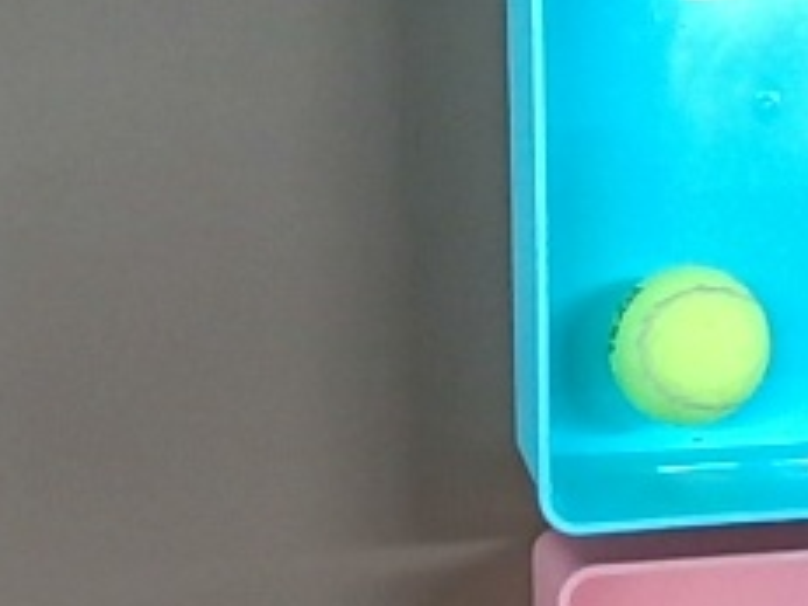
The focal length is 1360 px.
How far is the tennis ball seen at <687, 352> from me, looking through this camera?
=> Looks like 54.6 cm.
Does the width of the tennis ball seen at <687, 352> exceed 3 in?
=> Nope.
